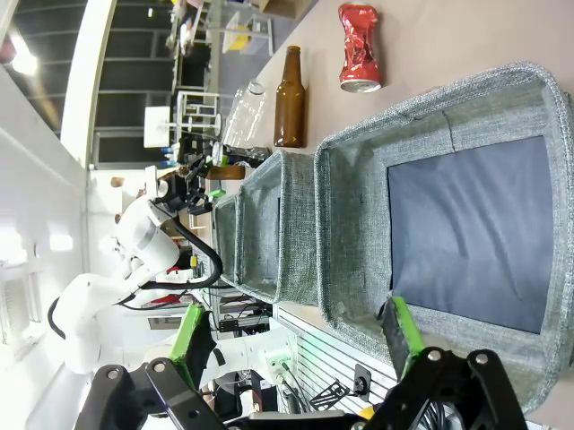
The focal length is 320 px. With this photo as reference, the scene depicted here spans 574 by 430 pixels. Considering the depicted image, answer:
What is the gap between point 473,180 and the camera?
0.861 ft

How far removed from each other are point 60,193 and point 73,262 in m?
0.987

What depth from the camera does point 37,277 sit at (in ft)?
8.781

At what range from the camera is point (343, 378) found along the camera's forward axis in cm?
74.1

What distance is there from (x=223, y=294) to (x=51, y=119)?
4352mm

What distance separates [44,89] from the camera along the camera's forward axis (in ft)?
13.109

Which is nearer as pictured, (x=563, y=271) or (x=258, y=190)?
(x=563, y=271)

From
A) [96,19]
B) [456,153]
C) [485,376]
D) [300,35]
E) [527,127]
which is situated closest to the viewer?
[485,376]

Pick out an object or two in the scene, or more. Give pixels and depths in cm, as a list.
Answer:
- red crushed can (360, 47): 35.8 cm

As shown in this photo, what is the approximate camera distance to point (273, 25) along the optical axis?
9.144 feet

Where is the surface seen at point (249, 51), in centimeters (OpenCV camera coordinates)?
(-44.2, -199.9, 346.9)

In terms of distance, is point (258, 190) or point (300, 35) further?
point (258, 190)

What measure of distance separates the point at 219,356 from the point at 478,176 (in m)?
0.898

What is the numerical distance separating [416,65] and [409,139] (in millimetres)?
90

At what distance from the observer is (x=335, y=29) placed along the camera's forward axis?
46.6 cm

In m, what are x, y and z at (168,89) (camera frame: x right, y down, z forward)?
(-2.162, -2.399, 5.323)

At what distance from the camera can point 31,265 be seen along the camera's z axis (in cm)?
259.7

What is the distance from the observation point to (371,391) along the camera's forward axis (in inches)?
24.76
